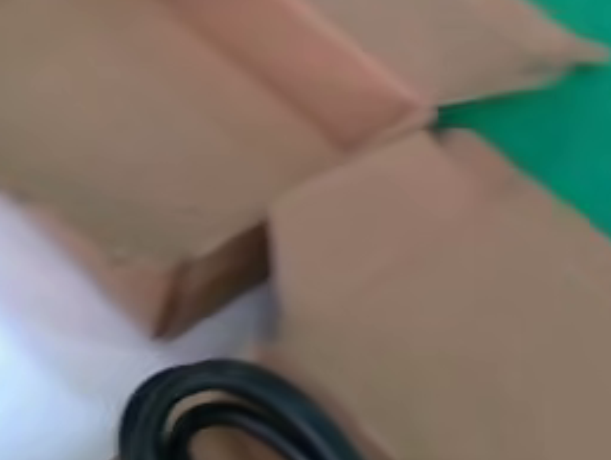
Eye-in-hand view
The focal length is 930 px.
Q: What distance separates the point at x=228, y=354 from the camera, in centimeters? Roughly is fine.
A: ~40 centimeters
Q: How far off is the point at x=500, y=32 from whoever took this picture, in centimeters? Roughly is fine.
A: ~62 centimeters
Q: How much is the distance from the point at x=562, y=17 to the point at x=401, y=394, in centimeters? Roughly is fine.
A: ~41 centimeters
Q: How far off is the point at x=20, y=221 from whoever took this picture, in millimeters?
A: ~403 millimeters
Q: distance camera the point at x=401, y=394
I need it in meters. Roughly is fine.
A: ~0.35 meters
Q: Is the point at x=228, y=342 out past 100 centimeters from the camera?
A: No
